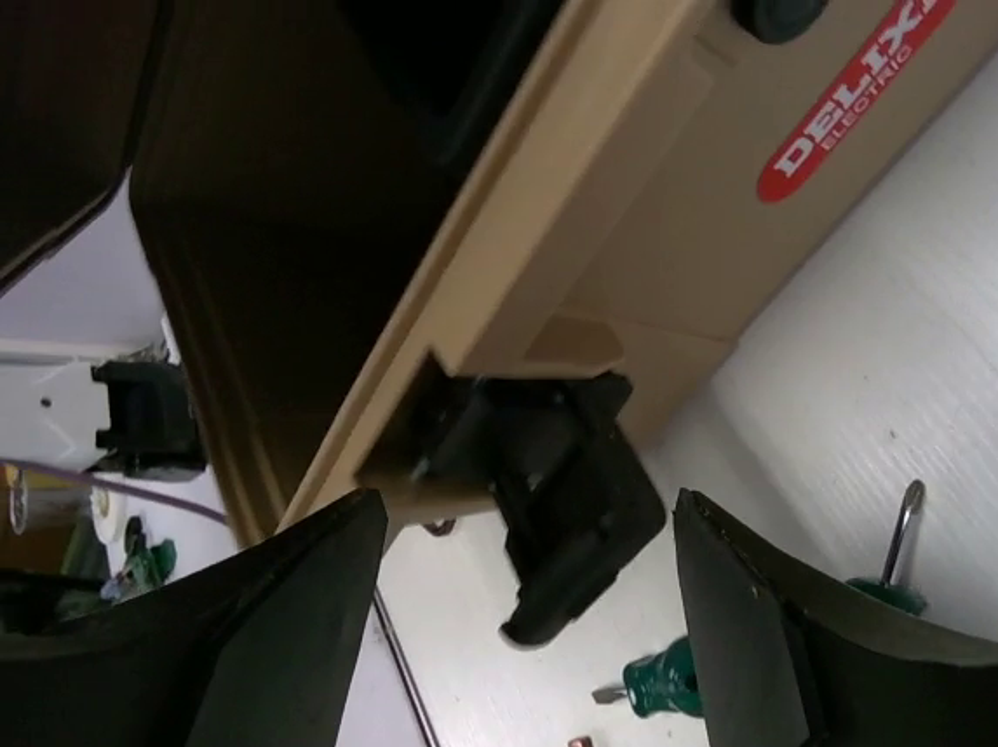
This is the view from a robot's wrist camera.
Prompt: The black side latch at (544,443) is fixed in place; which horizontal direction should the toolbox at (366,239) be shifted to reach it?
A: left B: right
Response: B

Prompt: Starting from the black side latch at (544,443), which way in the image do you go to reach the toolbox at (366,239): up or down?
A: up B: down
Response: A

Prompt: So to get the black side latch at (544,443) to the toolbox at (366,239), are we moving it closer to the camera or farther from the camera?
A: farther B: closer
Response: A

